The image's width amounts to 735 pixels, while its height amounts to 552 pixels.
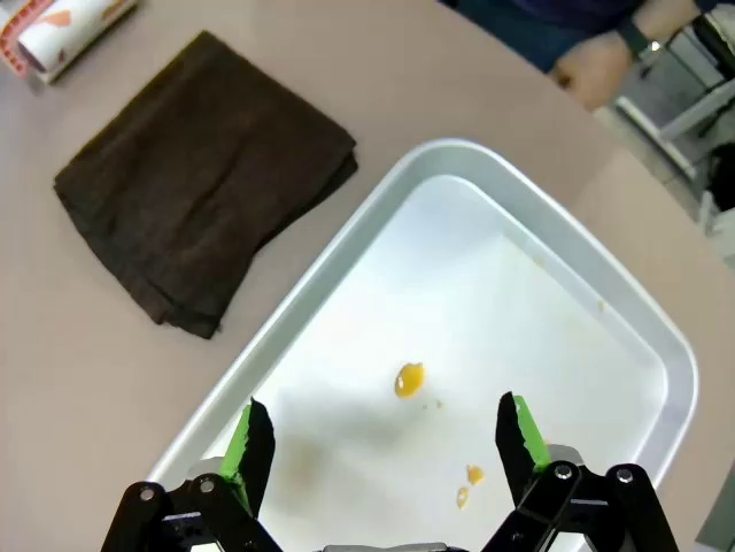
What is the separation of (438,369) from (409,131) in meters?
0.16

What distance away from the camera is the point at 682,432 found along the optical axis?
0.25 metres

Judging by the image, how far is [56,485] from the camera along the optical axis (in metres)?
0.20

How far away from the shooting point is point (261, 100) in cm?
25.4

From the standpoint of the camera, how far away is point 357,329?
9.78 inches

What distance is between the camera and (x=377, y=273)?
10.06 inches

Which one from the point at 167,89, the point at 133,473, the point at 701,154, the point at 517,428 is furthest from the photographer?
the point at 701,154

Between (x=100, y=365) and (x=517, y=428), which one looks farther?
(x=100, y=365)

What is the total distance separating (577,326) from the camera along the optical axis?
27.0 centimetres

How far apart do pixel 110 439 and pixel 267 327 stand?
0.13 metres

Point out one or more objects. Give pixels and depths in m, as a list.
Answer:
- silver tray (620, 311): 0.273 m

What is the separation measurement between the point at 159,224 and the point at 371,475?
19.9 cm

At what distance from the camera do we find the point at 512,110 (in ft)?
0.95

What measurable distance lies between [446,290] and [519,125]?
0.465 feet

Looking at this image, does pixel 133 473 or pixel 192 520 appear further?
pixel 133 473

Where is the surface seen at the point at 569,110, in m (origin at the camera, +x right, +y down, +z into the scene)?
(0.162, -0.143, 0.297)

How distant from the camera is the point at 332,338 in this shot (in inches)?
9.64

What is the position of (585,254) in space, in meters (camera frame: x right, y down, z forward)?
(0.147, -0.021, 0.262)
